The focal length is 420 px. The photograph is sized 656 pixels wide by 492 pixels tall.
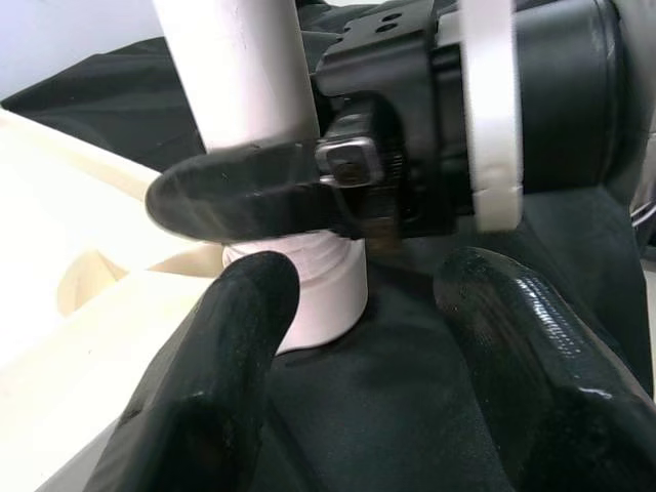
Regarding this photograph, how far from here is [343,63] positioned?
100 millimetres

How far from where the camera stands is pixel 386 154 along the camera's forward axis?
0.097 m

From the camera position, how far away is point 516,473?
2.60 inches

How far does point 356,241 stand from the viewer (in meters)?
0.173

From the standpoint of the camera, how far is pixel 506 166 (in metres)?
0.092

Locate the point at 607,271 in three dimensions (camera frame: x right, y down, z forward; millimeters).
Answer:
(142, 13, 210)

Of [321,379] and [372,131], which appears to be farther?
[321,379]

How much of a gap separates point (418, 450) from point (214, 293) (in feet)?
0.357

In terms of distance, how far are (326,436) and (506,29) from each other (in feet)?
0.467

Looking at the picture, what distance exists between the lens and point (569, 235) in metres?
0.229

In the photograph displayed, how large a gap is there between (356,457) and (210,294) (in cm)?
10.2

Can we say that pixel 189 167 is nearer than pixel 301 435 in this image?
Yes

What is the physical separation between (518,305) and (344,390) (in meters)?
0.117

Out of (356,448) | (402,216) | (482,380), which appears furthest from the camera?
(356,448)

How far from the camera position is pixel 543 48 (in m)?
0.090

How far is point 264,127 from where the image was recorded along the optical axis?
0.116 m

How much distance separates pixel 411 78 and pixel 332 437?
12.8 centimetres

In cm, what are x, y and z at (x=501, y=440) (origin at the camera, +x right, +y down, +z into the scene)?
(2.9, 3.3, 7.0)

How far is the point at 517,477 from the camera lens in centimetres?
6.6

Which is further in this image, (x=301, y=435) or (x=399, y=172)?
(x=301, y=435)

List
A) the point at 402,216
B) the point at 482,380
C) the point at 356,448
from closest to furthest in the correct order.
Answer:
the point at 482,380
the point at 402,216
the point at 356,448

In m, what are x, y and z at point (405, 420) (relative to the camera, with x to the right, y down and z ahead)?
(0.029, 0.066, 0.157)
